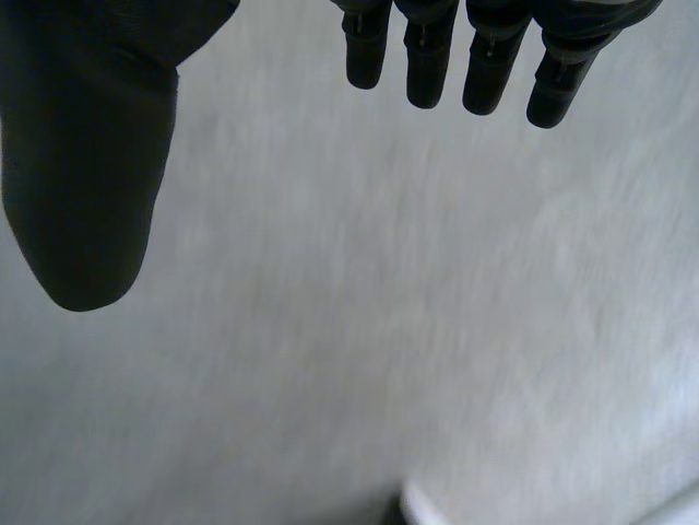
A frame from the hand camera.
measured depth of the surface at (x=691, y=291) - 107.3 centimeters
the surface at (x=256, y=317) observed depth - 73.2 centimeters
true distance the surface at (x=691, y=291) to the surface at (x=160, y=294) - 122.9 centimeters
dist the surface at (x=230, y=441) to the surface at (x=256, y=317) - 29.1 centimeters
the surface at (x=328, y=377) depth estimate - 84.1 centimeters
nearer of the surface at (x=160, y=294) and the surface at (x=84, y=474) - The surface at (x=160, y=294)
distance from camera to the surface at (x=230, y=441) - 84.3 centimeters
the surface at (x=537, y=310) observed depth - 92.8 centimeters
